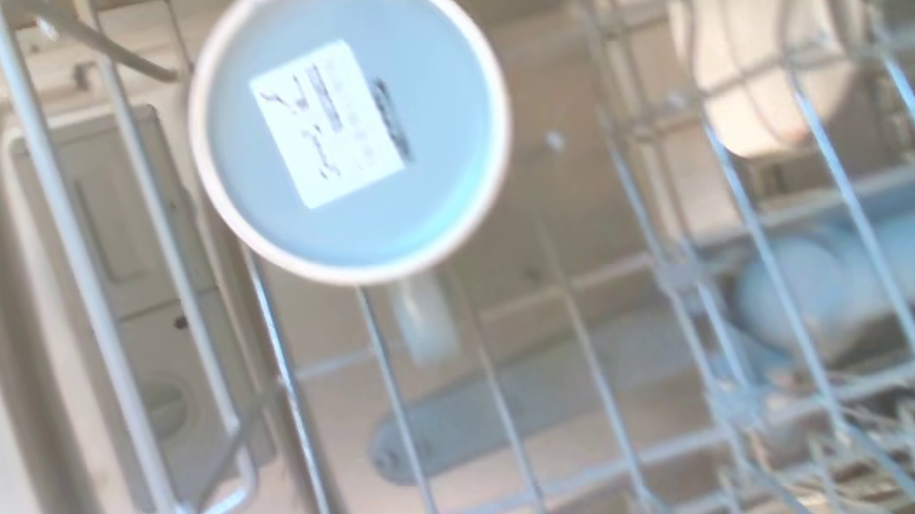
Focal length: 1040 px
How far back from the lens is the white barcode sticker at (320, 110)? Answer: 256 mm
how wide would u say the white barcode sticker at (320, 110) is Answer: 26 mm
